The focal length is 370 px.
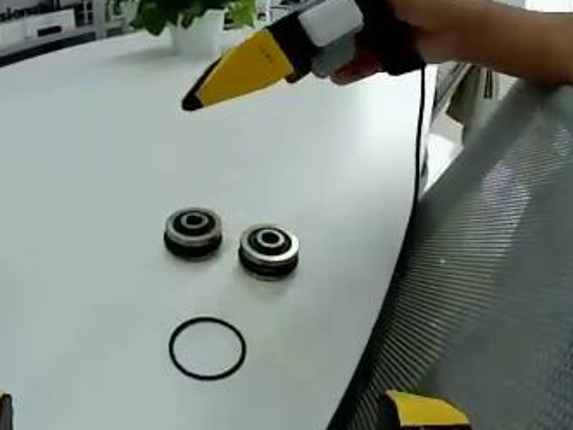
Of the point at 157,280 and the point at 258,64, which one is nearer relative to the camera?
the point at 258,64

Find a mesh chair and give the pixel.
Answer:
(563,332)

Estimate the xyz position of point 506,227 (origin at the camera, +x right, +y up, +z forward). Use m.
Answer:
(0.160, -0.006, 0.228)

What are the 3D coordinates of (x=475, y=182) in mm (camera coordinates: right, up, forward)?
(177, 31, 305)

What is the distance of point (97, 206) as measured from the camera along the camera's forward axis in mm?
291

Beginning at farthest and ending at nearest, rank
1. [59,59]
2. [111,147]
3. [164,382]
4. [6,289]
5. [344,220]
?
[59,59] → [111,147] → [344,220] → [6,289] → [164,382]

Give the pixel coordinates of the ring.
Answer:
[209, 349]

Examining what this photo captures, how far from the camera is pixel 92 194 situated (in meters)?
0.31

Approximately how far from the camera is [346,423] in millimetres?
180

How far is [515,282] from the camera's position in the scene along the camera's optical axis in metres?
0.19

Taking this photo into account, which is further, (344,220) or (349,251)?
(344,220)

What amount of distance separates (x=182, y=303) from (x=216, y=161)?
19.8cm

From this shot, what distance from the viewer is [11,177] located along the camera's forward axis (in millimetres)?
315

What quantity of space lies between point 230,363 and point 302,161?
264 millimetres

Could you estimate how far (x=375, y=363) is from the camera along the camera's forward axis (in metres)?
0.22

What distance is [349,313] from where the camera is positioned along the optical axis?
23.6cm

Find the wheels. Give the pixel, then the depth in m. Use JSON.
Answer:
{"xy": [195, 232], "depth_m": 0.254}

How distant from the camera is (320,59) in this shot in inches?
7.91

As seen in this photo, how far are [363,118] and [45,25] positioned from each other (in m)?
2.47

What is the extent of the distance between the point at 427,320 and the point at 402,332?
0.02m
